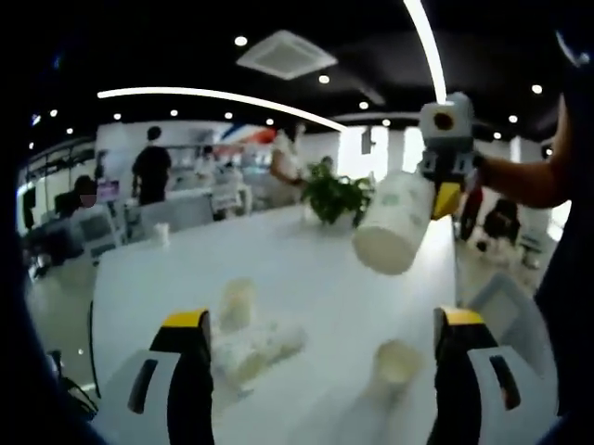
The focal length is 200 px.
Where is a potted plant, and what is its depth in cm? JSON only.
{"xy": [336, 197], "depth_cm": 82.5}
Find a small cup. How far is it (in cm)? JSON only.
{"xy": [162, 232], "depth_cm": 66.8}
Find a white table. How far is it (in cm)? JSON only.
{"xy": [306, 269], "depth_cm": 60.1}
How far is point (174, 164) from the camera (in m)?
3.577
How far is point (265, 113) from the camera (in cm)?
496.7
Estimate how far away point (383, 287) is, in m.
0.505
